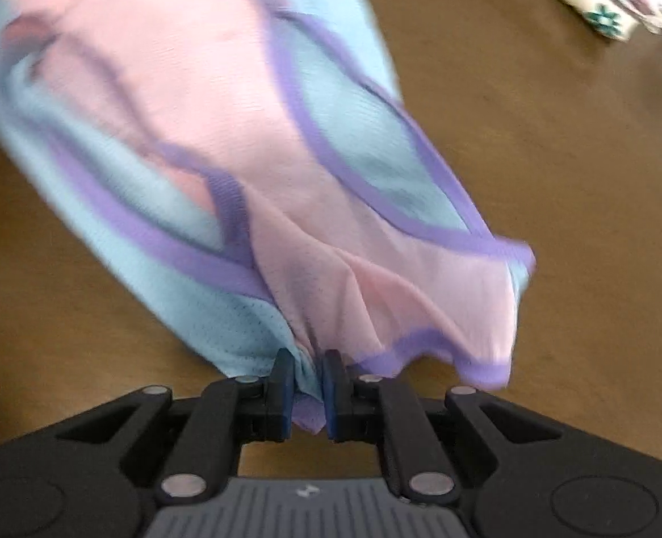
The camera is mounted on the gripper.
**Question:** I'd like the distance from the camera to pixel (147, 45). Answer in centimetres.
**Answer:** It's about 16.5 cm away.

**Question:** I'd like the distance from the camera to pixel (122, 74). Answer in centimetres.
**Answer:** It's about 16.0 cm away.

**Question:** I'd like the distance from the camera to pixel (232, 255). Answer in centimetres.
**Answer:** It's about 15.8 cm away.

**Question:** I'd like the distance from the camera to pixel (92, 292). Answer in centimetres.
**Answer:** It's about 16.6 cm away.

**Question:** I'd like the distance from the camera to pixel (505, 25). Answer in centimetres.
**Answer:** It's about 26.6 cm away.

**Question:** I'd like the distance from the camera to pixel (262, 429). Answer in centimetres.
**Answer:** It's about 8.8 cm away.

